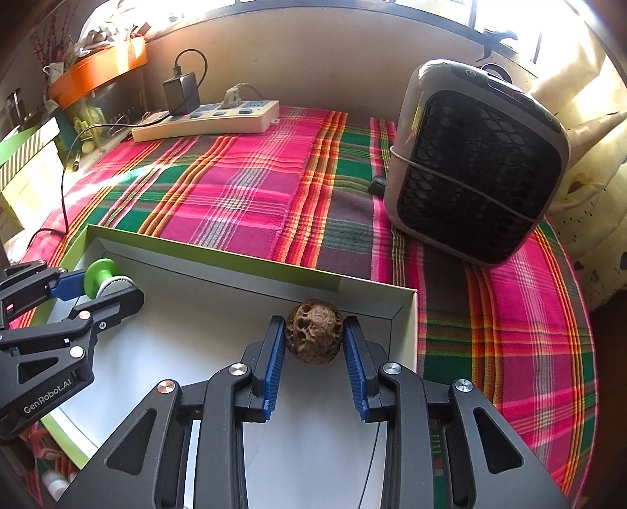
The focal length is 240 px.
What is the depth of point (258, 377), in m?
0.07
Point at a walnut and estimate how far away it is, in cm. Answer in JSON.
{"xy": [314, 333], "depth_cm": 10.3}
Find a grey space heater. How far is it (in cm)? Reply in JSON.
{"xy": [480, 154], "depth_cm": 10.1}
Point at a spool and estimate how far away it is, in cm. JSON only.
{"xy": [105, 267], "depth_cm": 12.2}
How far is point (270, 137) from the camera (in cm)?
27.1
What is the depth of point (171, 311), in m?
0.13
